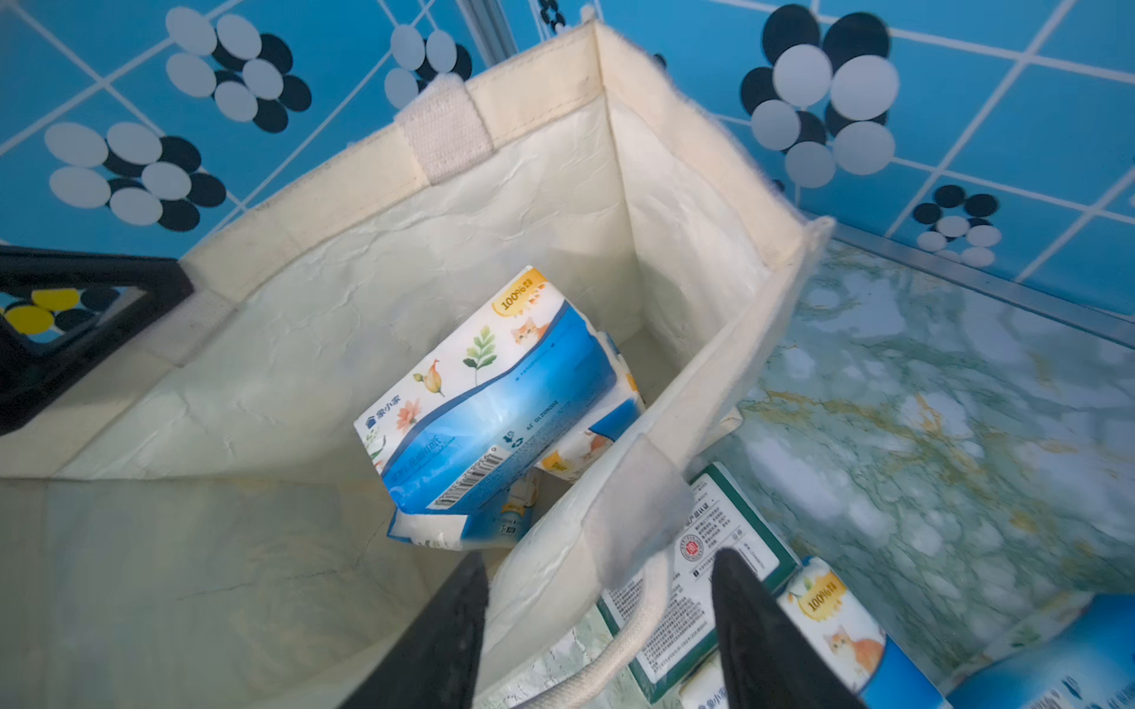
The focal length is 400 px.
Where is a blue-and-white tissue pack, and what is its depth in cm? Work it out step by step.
Position in the image: (459, 429)
Opposite edges: (389, 491), (583, 317)
Size in pixels = sqrt((583 - 389)^2 + (491 - 317)^2) = 261 px
Physical size ≈ 13.2 cm
Distance = focal length * physical size / size in pixels = 400 * 13.2 / 261 = 20.2 cm
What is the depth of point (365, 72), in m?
0.51
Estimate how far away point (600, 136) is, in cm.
22.8
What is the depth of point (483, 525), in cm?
25.7
